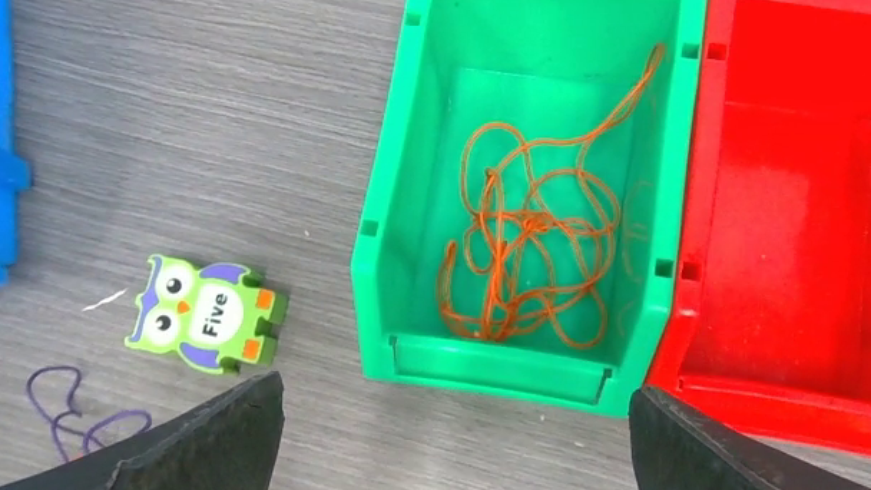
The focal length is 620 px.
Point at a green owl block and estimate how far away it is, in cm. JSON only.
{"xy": [209, 315], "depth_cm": 30.0}
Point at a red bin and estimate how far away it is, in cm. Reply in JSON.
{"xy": [838, 338], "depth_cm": 29.8}
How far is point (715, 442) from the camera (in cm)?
10.4
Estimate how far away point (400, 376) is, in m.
0.275
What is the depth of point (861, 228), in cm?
30.4
